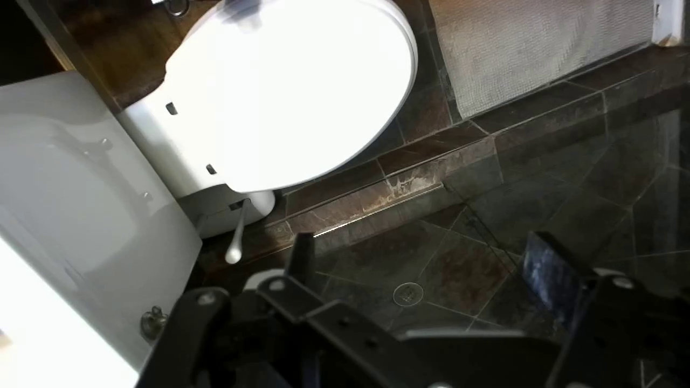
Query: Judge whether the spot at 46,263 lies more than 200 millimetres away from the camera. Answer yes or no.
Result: yes
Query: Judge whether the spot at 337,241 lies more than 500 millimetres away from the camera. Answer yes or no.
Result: yes
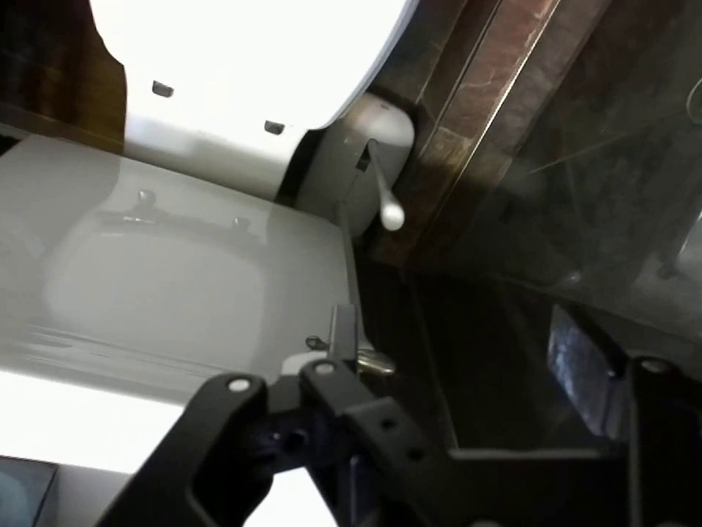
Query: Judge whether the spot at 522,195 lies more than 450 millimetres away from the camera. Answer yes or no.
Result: yes
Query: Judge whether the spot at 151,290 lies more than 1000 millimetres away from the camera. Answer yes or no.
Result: no
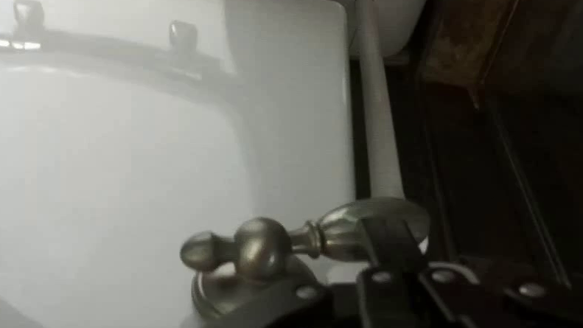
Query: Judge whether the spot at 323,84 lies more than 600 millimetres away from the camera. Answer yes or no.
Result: no
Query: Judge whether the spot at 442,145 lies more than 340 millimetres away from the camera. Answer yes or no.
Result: yes
